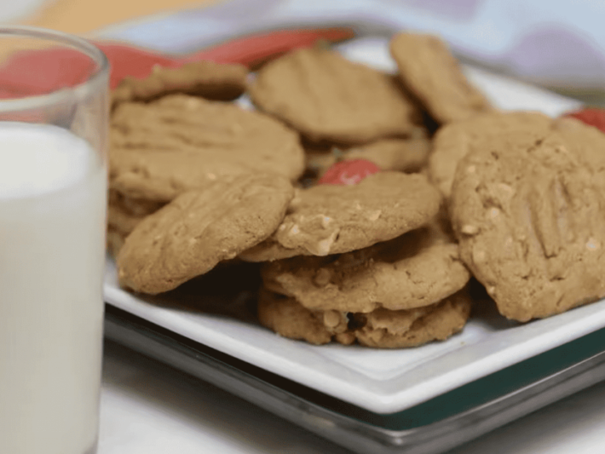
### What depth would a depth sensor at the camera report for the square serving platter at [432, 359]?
around 49 cm

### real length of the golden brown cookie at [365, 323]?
around 6 cm

